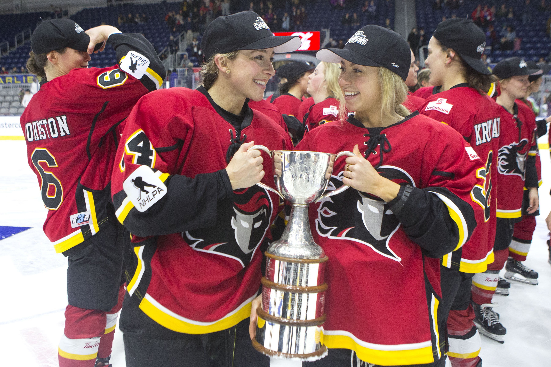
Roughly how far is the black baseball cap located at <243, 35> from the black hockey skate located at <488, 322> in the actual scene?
approx. 6.6 ft
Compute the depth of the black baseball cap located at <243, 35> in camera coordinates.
approx. 5.4 ft
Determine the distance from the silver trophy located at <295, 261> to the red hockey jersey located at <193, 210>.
approx. 0.9 ft
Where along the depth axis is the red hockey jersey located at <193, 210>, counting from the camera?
approx. 5.0 ft
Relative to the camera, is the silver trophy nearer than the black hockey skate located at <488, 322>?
yes
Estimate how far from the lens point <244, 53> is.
approx. 5.5 ft
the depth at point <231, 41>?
approx. 5.4 ft
